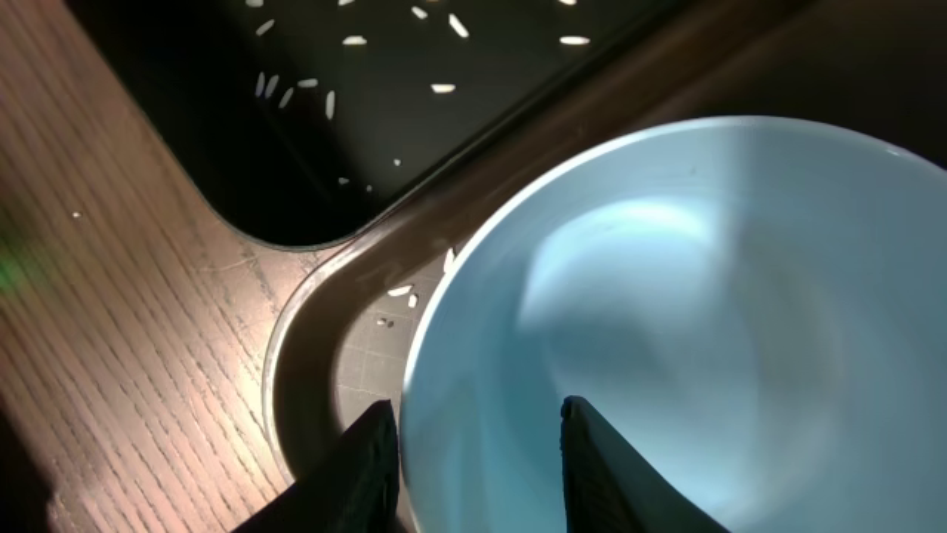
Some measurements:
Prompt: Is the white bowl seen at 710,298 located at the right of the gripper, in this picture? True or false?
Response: true

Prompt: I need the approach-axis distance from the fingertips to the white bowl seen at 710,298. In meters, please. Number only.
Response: 0.037

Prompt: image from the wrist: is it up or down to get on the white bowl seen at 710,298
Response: up

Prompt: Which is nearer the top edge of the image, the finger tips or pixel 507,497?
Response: the finger tips

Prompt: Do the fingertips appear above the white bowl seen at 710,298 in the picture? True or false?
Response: false

